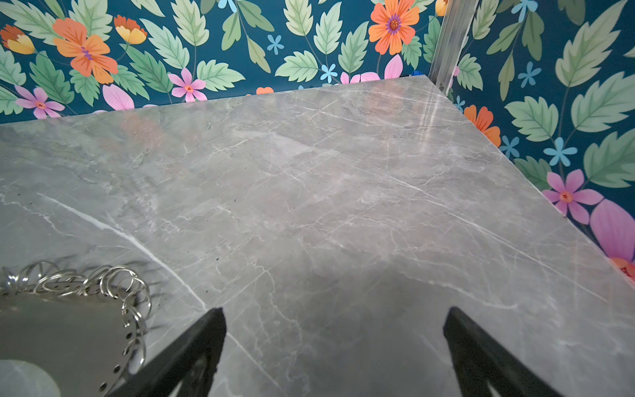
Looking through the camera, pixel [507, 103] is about 32.8 cm away.
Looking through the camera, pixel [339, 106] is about 35.0 cm away.
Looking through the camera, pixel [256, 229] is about 21.2 cm away.
